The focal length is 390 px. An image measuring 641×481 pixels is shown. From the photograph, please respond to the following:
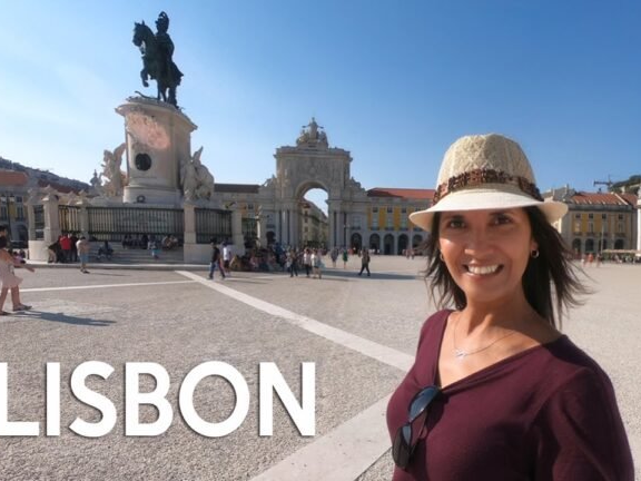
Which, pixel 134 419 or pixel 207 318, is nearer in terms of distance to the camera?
pixel 134 419

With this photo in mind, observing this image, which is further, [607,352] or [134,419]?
[607,352]

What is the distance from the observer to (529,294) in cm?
113

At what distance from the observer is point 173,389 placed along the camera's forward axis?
11.4 ft

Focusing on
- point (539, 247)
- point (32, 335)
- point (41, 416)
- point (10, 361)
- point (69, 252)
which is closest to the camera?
point (539, 247)

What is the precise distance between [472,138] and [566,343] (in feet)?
1.87

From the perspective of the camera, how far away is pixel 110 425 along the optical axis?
9.36 ft

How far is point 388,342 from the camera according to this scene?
16.8ft

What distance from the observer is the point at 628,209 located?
198 ft

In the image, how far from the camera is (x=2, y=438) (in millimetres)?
2664

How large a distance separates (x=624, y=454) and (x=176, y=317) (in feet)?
20.6

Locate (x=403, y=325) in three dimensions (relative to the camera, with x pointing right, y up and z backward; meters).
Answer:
(1.33, -1.36, -6.16)

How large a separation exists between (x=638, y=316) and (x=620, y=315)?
28 centimetres

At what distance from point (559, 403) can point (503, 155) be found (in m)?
0.61

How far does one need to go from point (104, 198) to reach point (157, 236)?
10.4 ft

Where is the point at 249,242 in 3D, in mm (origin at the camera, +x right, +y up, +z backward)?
(-3716, -91, -20512)

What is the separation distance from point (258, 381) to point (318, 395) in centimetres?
65

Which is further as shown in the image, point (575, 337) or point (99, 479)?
point (575, 337)

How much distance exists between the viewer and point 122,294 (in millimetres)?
8511

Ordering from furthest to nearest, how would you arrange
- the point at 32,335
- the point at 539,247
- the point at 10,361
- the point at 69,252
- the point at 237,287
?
the point at 69,252 > the point at 237,287 > the point at 32,335 > the point at 10,361 > the point at 539,247

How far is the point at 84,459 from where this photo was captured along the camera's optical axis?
2.46m

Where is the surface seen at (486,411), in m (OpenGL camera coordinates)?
(0.36, -0.37, -0.83)

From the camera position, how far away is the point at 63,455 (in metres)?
2.49
